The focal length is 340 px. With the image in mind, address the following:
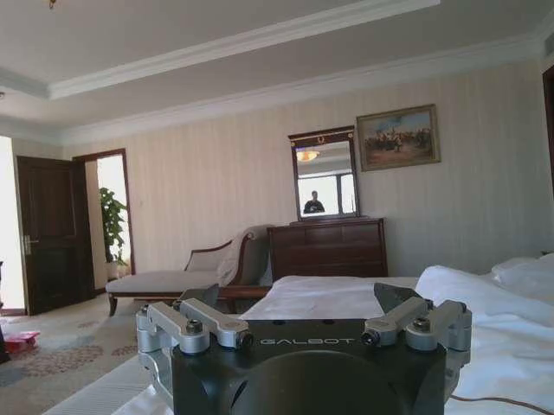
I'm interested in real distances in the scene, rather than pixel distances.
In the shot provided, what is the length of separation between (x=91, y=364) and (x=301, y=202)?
2.450m

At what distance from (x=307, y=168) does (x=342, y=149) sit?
0.428 m

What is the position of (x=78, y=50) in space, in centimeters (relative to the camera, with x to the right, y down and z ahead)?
(-173.9, -140.9, 294.6)

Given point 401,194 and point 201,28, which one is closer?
point 201,28

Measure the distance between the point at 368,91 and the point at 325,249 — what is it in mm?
1760

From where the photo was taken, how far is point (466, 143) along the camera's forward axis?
11.027 ft

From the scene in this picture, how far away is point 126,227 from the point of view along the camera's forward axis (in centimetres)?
492.5

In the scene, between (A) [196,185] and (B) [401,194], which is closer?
(B) [401,194]

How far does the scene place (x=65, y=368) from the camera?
247.2 centimetres

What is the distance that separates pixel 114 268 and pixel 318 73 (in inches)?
160.34

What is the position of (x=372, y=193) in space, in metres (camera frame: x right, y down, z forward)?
(1.012, -0.200, 3.637)

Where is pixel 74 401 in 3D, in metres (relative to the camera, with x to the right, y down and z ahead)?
(-0.665, 0.620, 1.102)

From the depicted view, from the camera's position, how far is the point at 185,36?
2.896 metres

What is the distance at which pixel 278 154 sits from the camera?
3.933m

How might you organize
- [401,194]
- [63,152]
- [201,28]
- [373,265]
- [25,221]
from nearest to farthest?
[201,28], [373,265], [401,194], [25,221], [63,152]

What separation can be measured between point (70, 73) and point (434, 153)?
146.26 inches

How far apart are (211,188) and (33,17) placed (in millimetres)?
2281

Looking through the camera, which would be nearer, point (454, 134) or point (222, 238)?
point (454, 134)

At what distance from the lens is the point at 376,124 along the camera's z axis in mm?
3600

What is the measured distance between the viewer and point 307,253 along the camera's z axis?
133.14 inches

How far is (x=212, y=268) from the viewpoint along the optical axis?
4052 mm

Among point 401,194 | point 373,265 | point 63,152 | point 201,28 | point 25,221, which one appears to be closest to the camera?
point 201,28

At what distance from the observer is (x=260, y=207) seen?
4007mm
